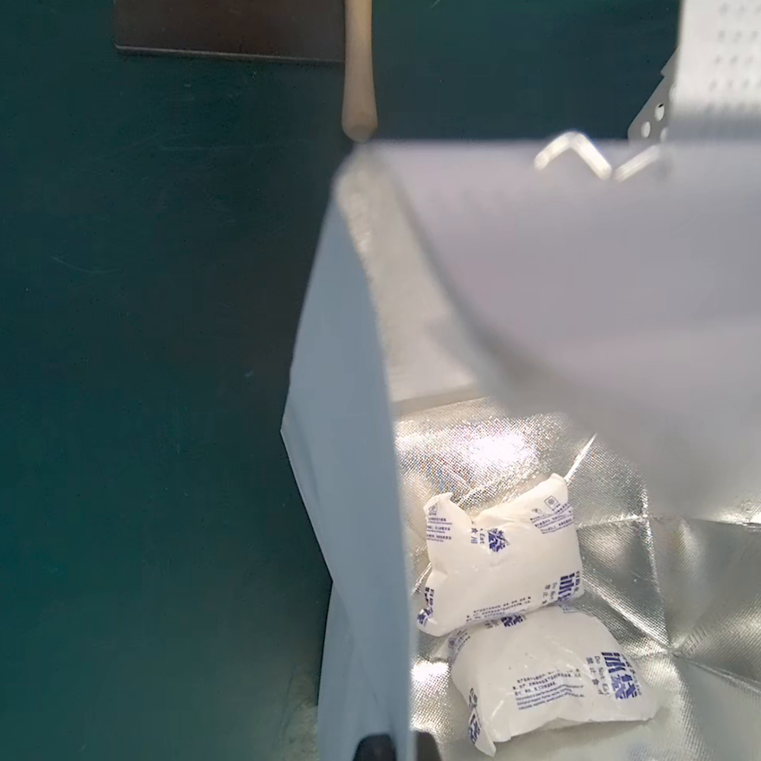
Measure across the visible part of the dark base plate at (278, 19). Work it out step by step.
Real span ≈ 13.6 cm
Edges: (114, 0), (341, 0)
Apparent span = 341 − 114 = 227 px
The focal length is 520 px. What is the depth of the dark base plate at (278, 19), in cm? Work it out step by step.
Depth = focal length × real span / apparent span = 520 × 13.6 / 227 = 31.2 cm
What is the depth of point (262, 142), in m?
0.321
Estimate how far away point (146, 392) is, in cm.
30.1
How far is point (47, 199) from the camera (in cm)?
30.2
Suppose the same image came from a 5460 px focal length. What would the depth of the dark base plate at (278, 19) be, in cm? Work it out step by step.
Depth = focal length × real span / apparent span = 5460 × 13.6 / 227 = 327.1 cm
